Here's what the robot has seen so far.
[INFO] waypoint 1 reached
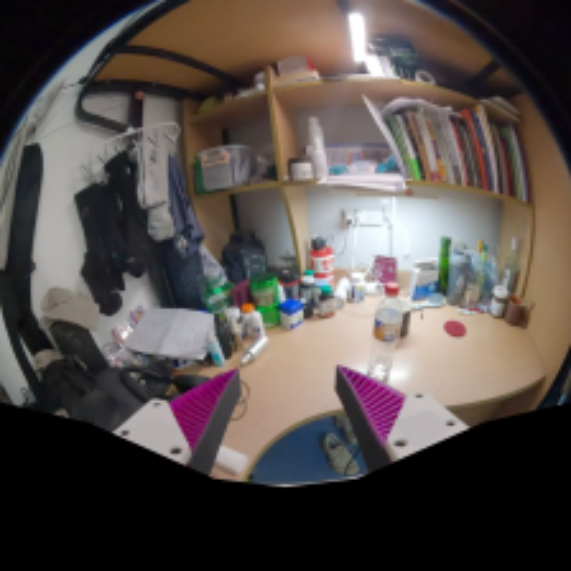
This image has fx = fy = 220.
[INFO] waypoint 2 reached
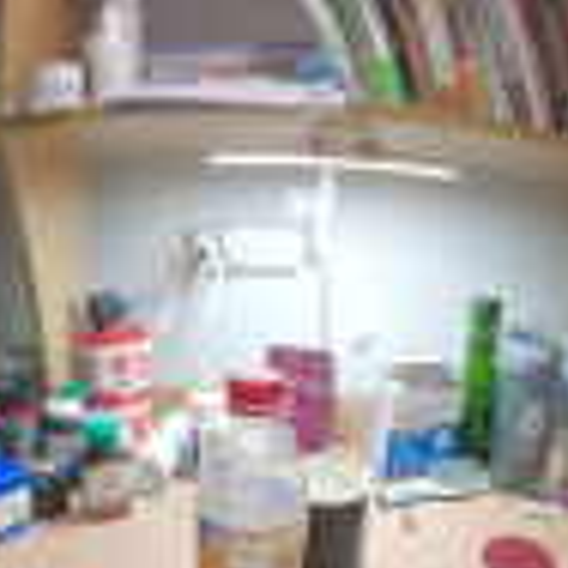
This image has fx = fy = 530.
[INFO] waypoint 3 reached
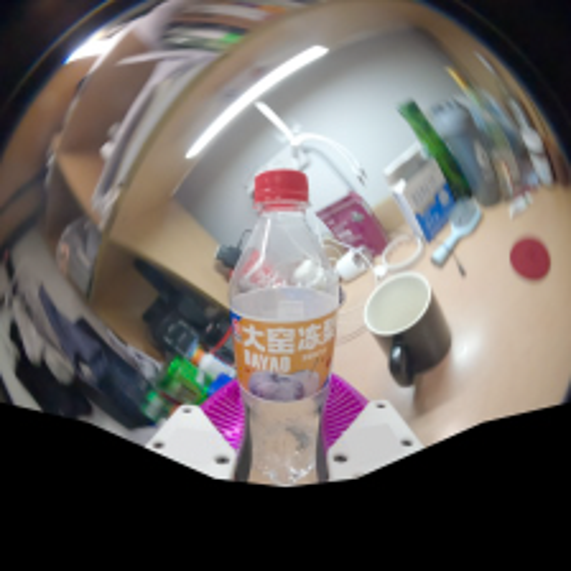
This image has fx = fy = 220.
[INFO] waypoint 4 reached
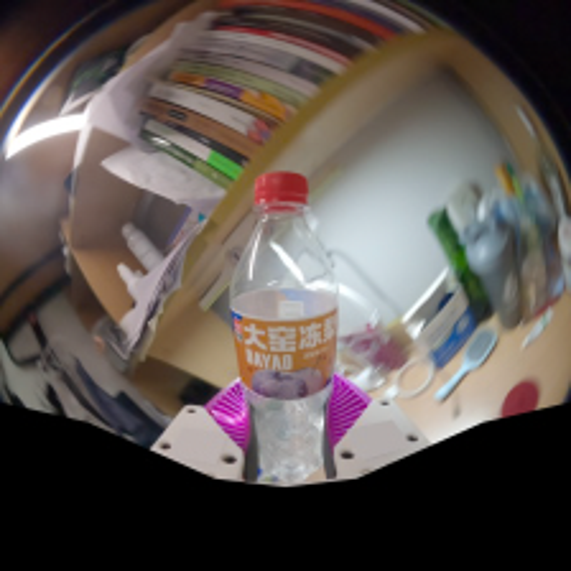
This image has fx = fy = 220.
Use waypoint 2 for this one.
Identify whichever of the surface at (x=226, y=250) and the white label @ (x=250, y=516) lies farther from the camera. The surface at (x=226, y=250)
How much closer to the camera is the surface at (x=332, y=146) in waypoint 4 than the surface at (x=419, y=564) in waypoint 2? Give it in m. 0.174 meters
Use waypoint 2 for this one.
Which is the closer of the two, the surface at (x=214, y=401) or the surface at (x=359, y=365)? The surface at (x=214, y=401)
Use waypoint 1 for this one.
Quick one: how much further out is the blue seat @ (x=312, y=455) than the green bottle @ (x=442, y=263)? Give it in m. 0.168 meters
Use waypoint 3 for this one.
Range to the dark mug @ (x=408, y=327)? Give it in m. 0.196 meters
